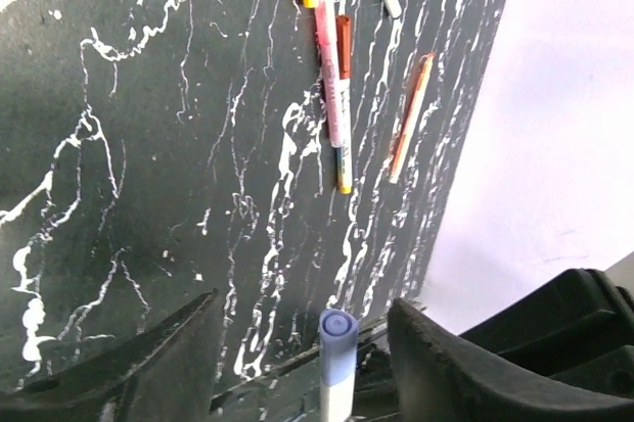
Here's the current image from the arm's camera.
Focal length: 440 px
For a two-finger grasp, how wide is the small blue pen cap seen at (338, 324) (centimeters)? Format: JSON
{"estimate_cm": 1.2}
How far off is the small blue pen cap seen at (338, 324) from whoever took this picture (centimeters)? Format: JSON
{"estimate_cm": 14.1}
